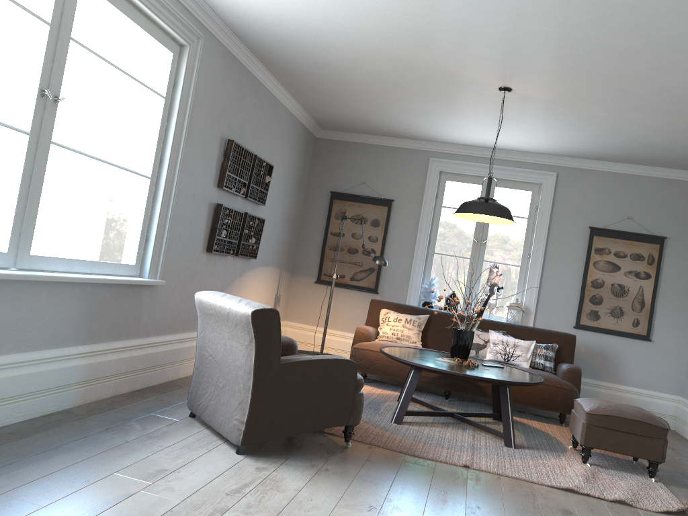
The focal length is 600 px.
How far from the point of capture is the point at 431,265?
7.00 m

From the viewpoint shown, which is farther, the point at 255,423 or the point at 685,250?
the point at 685,250

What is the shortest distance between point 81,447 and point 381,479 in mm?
1509

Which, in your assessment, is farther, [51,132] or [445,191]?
[445,191]

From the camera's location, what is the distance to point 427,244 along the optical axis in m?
7.00

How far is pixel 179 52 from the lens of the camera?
4183 millimetres

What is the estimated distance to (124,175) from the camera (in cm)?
2356

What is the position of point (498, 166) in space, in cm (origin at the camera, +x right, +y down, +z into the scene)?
(178, -100, 684)

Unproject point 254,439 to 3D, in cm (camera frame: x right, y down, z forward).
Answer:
(-48, 98, 316)

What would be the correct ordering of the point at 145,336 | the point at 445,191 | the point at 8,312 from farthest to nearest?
the point at 445,191, the point at 145,336, the point at 8,312

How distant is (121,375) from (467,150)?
15.2ft

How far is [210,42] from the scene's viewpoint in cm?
448

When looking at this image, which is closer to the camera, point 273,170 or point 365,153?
point 273,170

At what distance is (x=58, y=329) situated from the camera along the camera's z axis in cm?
333

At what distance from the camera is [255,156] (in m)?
5.47

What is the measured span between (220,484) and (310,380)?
81 centimetres

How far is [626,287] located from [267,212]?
395cm

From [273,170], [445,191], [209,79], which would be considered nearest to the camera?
[209,79]

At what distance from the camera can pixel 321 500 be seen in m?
2.71

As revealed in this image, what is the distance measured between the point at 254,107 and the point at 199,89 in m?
1.06

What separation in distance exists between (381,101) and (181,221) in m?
2.38

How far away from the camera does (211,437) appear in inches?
132

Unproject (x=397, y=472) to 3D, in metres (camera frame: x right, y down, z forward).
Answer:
(0.30, 1.21, 3.30)
